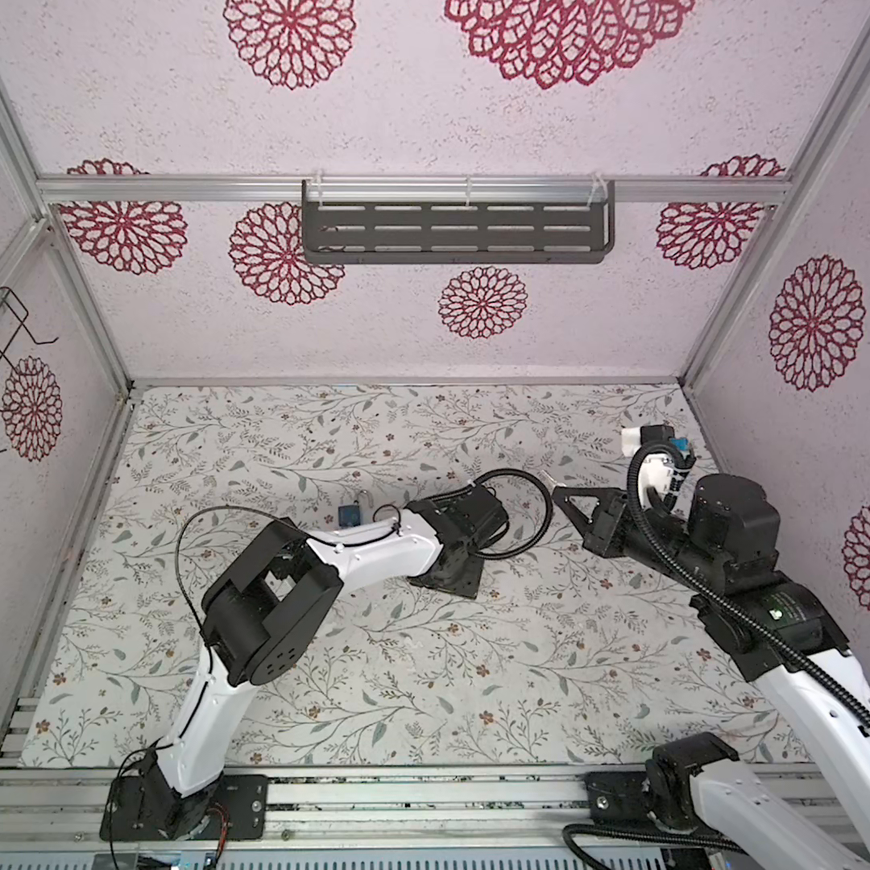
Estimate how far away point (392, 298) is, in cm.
113.7
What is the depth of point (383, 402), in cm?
120.9
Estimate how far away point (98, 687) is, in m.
0.853
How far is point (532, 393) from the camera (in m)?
1.227
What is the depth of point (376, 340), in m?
1.217
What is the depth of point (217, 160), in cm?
92.8
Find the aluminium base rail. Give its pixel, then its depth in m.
(359, 811), 0.766 m
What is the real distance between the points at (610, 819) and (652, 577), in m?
0.366
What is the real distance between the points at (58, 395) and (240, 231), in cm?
42.7
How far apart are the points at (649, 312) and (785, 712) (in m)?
0.841
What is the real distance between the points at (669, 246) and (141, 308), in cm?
97.0
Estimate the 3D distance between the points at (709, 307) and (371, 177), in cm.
70.0
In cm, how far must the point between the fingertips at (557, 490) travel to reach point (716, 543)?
19.7
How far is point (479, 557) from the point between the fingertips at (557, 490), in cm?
20.1
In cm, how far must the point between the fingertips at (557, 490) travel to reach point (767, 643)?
26.9
